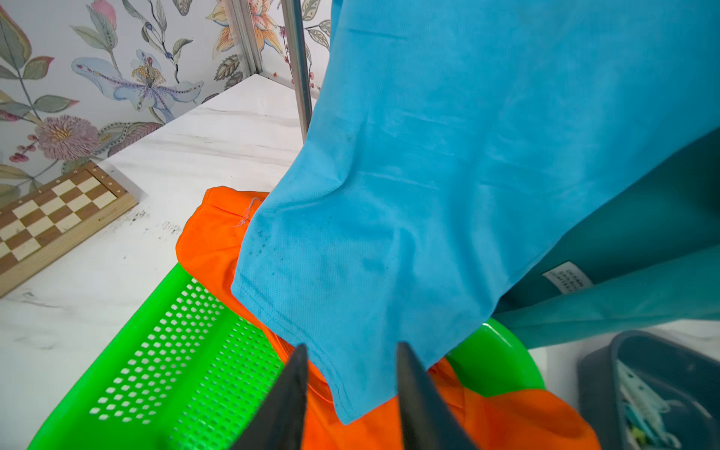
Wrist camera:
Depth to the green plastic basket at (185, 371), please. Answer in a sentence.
By my estimate, the green plastic basket at (185, 371) is 0.283 m from the camera.

